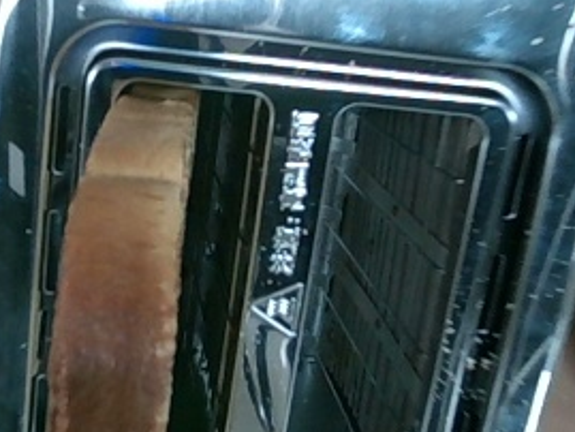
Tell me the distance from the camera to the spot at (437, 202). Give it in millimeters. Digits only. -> 220
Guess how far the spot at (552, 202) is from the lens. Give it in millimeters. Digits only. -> 211
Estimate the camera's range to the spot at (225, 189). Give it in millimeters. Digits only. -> 206
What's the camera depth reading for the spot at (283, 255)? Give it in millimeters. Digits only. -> 205
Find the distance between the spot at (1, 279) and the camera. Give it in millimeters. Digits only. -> 195
